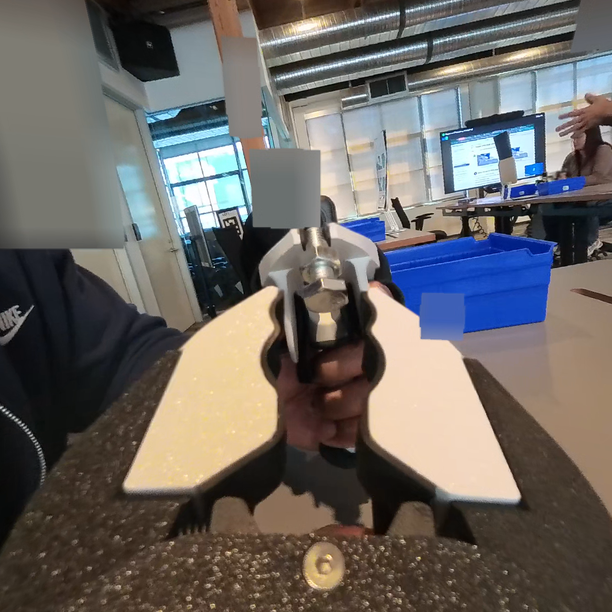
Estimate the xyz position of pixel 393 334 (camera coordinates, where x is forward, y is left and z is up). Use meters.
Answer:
(0.102, -0.025, -0.008)

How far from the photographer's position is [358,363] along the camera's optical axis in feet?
0.642

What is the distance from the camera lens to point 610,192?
2024mm

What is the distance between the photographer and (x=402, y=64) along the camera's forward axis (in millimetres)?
4967

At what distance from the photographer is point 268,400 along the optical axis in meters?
0.080

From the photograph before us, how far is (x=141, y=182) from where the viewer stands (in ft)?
12.437

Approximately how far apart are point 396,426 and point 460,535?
2.2cm

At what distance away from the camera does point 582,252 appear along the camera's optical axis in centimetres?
278.1

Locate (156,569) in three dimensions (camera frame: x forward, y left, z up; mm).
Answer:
(49, 20, -36)

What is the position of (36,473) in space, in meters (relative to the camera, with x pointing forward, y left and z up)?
(0.280, 0.204, -0.128)

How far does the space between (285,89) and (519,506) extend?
5.754 metres

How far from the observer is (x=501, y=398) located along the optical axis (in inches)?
3.18

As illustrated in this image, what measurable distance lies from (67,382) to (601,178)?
377.3cm

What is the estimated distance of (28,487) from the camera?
27.2 centimetres

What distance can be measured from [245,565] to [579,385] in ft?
1.202

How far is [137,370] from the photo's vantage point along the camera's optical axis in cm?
36.8
